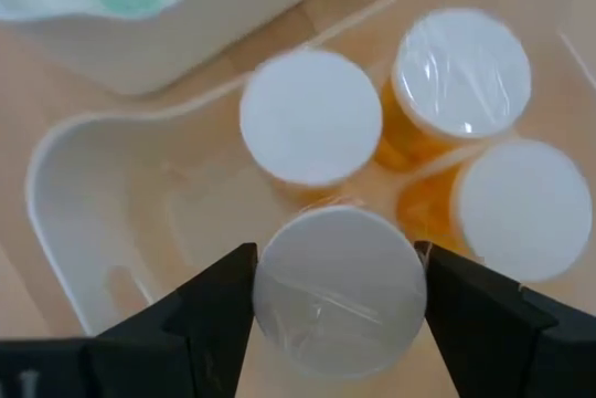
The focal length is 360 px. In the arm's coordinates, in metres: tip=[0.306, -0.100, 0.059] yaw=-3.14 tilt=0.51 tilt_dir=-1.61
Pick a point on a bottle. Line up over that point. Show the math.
Bottle: at (340, 290)
Spot straight below the gripper: (340, 257)
Gap right in the picture ≈ -0.003 m
Gap up in the picture ≈ -0.007 m
Picture right, in the arm's axes = (cos(yaw), sin(yaw)) = (cos(-3.14), sin(-3.14)) = (-1.000, -0.002)
Picture up, in the arm's axes = (-sin(yaw), cos(yaw)) = (0.002, -1.000)
Move = gap right · picture right + gap up · picture up = -0.003 · (-1.000, -0.002) + (-0.007) · (0.002, -1.000) = (0.003, 0.007) m
New position = tip + move = (0.306, -0.100) + (0.003, 0.007) = (0.309, -0.093) m
Length of the move = √(0.003² + 0.007²) = 0.008 m
Lined up to begin with (within 0.02 m)? 0.008 < 0.02, so yes
